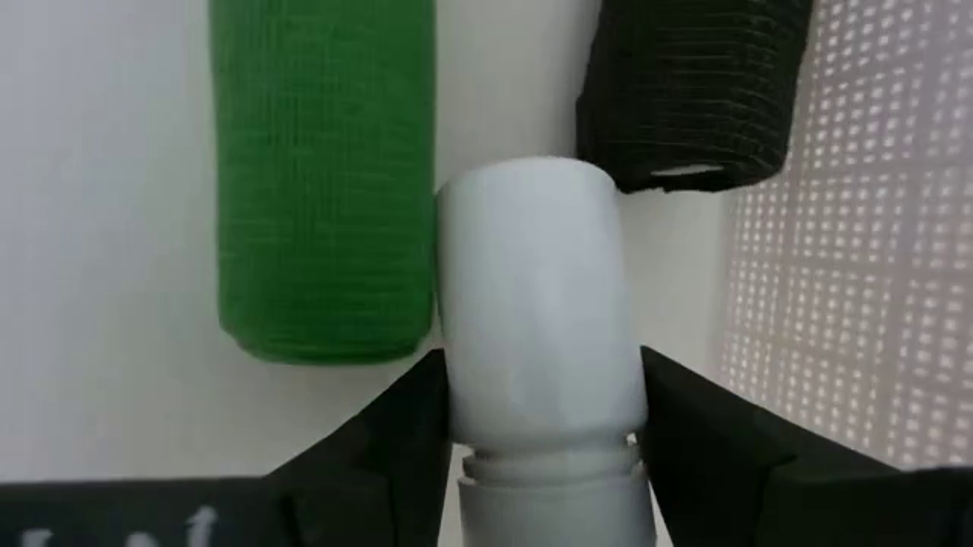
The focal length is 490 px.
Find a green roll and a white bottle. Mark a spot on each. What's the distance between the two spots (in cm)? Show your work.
Green roll: at (321, 181), depth: about 7.4 cm
White bottle: at (535, 304), depth: about 8.1 cm
Gap across the image: about 3.8 cm
Depth gap = 8.1 - 7.4 = 0.7 cm
Straight-line distance = sqrt(gap across the image^2 + depth gap^2) = sqrt(3.8^2 + 0.7^2) = 3.9 cm
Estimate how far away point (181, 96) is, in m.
0.100
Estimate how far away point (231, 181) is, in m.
0.074
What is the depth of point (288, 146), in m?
0.072
